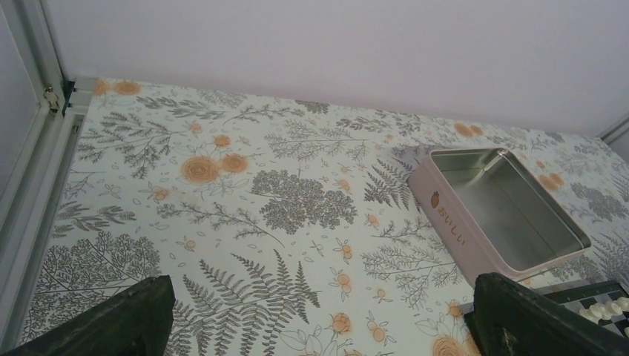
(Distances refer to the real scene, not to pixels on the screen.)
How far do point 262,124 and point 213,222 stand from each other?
171 millimetres

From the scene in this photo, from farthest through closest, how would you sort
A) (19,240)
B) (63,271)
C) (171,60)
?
(171,60)
(19,240)
(63,271)

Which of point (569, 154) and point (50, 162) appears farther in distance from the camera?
point (569, 154)

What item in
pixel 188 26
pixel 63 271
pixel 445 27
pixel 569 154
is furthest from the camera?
pixel 569 154

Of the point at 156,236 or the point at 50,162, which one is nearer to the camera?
the point at 156,236

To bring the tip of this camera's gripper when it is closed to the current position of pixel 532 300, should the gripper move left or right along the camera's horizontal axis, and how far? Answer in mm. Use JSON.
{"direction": "right", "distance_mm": 47}

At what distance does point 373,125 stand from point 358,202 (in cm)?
17.5

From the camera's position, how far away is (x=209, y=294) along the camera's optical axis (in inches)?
11.01

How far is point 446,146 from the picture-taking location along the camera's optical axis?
0.559m

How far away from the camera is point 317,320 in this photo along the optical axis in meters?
0.295

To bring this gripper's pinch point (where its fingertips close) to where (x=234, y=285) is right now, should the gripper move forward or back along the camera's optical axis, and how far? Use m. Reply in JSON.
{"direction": "forward", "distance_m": 0.196}

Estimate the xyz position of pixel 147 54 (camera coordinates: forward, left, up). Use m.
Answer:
(0.412, 0.217, 0.158)

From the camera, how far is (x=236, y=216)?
338 mm

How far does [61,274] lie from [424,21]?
1.686 ft

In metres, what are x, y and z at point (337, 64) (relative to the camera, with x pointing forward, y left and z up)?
(0.483, -0.032, 0.170)

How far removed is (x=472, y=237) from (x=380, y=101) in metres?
0.287

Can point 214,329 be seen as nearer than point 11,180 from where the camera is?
Yes

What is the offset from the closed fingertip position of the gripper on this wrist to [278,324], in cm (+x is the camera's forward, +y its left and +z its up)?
(18.6, 3.5, -9.5)

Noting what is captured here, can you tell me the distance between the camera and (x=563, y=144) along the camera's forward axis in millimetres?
729

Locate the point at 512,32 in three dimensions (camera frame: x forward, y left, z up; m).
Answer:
(0.508, -0.315, 0.232)

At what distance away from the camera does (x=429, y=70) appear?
20.96 inches

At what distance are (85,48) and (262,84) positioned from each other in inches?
8.77

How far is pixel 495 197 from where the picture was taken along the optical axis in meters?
0.512

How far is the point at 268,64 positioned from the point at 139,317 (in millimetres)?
430

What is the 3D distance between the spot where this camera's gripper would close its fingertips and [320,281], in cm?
23.7

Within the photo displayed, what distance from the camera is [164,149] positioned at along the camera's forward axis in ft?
1.196

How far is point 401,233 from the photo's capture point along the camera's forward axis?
397 mm
